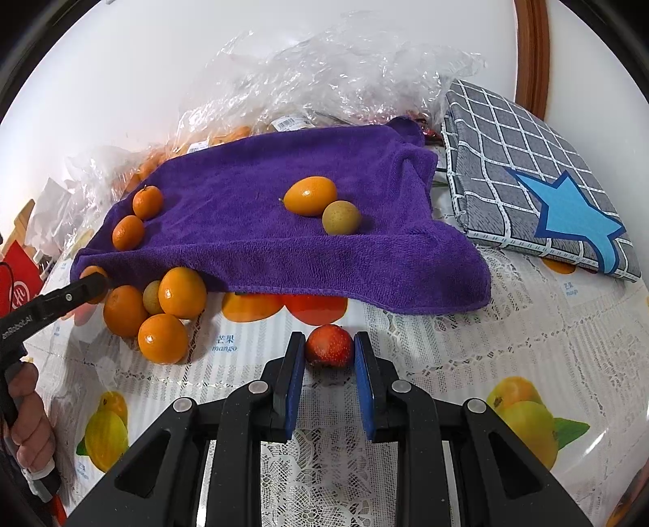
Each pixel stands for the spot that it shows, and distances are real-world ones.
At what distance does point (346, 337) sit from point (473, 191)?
15.7 centimetres

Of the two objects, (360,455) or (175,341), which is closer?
(360,455)

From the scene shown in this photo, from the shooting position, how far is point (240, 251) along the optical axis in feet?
0.44

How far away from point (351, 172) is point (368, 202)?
0.185 ft

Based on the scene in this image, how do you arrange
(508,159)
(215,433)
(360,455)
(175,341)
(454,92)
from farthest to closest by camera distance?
(454,92) → (508,159) → (175,341) → (360,455) → (215,433)

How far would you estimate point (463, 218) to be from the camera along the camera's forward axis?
16.1 centimetres

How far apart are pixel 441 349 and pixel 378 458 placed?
0.07 m

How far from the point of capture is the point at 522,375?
0.326 ft

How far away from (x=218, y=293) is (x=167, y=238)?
105mm

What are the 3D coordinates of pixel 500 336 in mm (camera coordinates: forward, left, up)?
(116, -98, -35)

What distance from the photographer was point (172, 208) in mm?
249

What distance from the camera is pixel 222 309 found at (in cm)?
15.3

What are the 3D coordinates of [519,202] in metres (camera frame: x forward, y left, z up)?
(0.163, -0.164, 0.064)

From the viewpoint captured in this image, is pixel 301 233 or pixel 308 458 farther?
pixel 301 233

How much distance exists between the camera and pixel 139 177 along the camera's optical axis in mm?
329

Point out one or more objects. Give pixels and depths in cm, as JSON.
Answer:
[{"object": "red fruit", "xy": [329, 345], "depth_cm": 10.9}, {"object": "folded grey checked cloth", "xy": [527, 162], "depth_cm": 19.8}]

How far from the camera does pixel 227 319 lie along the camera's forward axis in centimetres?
14.8

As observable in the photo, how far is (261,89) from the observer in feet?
1.02
